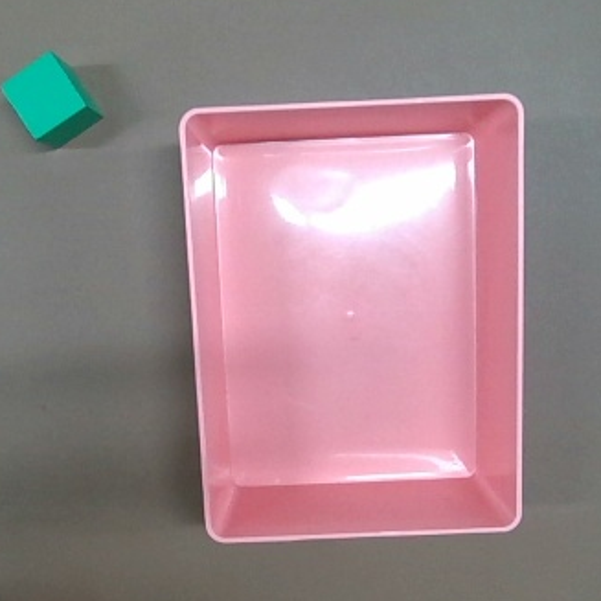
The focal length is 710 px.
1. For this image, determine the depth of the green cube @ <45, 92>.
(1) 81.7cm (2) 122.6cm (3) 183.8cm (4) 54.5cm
4
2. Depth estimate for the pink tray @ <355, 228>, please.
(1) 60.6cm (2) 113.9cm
1
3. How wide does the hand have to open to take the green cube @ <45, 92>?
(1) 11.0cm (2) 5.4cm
2
